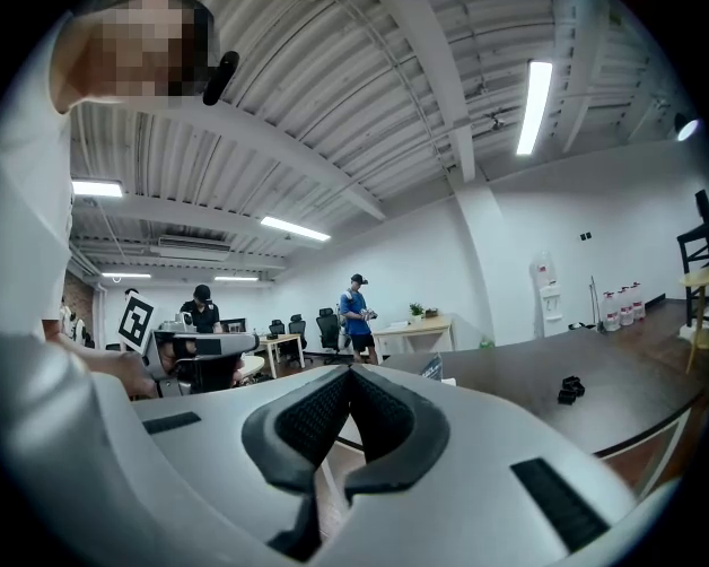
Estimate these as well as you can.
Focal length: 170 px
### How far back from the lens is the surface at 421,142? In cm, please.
137.4 cm

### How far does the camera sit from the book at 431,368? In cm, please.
53.2 cm

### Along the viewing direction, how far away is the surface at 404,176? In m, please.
2.438 m

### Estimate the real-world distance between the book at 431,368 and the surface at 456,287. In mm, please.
2385 mm

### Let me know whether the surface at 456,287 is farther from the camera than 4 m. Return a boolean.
False

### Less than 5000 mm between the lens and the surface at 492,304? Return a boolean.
True

